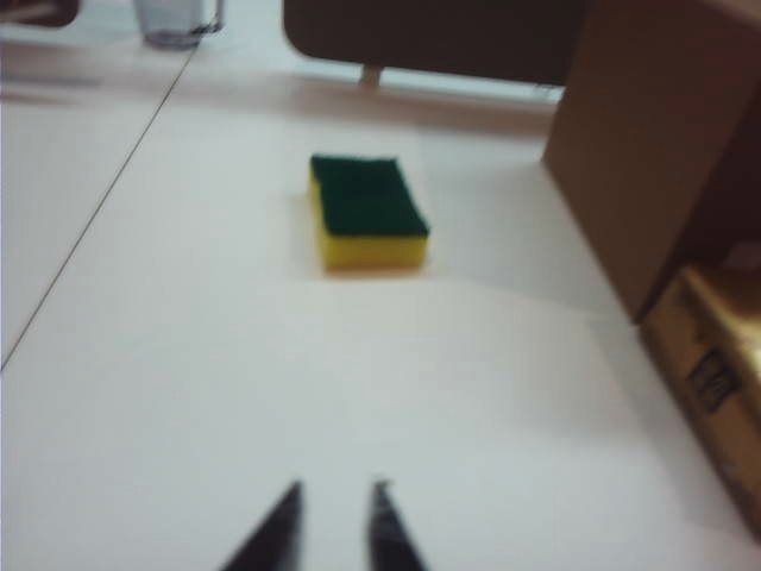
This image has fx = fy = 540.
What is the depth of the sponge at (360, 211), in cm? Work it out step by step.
Physical size ≈ 7.0 cm
Edges: (314, 212), (417, 210)
Apparent size = √((417 − 314)² + (212 − 210)²) = 103 px
Depth = focal length × physical size / apparent size = 540 × 7.0 / 103 = 36.7 cm
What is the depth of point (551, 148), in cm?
50.6
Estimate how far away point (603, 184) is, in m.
0.403
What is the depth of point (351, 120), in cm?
54.0
